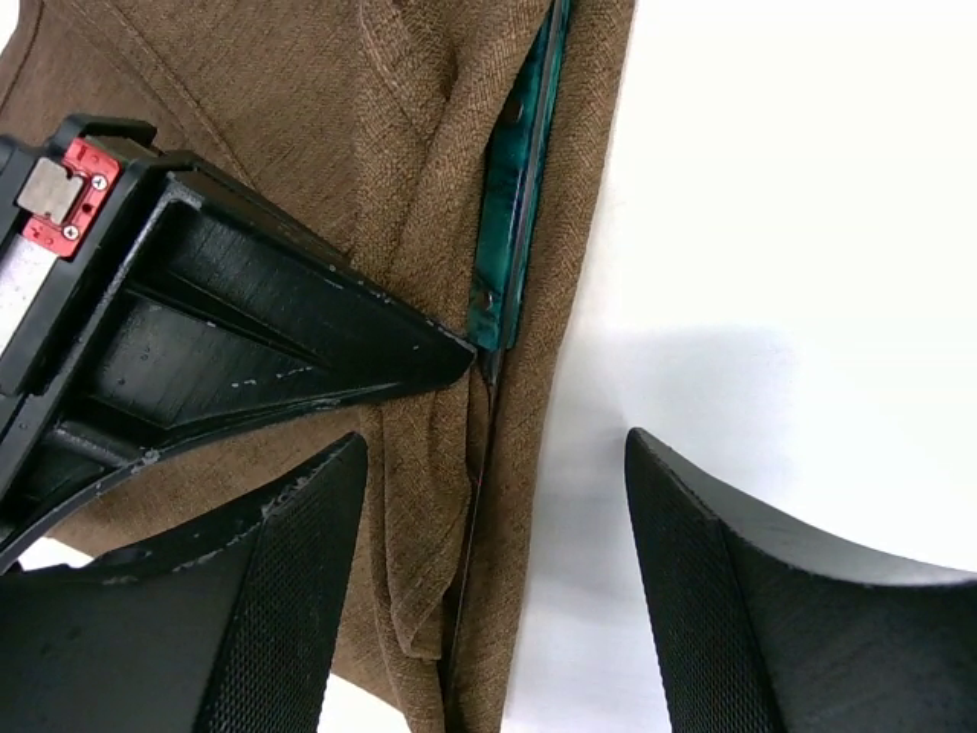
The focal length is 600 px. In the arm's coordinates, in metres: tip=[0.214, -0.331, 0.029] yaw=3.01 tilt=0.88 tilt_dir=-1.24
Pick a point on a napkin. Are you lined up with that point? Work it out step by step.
Napkin: at (306, 122)
Going straight down, the gripper lands at: (517, 431)
Gap right in the image ≈ -0.071 m
Gap up in the image ≈ 0.089 m
Image right, in the arm's axes = (cos(yaw), sin(yaw)) = (cos(3.01), sin(3.01)) = (-0.991, 0.131)
Image up, in the arm's axes = (-sin(yaw), cos(yaw)) = (-0.131, -0.991)
Move = gap right · image right + gap up · image up = -0.071 · (-0.991, 0.131) + 0.089 · (-0.131, -0.991) = (0.059, -0.098) m
Target = tip + move = (0.214, -0.331) + (0.059, -0.098) = (0.273, -0.429) m
Length of the move = √(0.059² + (-0.098)²) = 0.114 m
Lined up (within 0.02 m)? 0.114 ≥ 0.02, so no
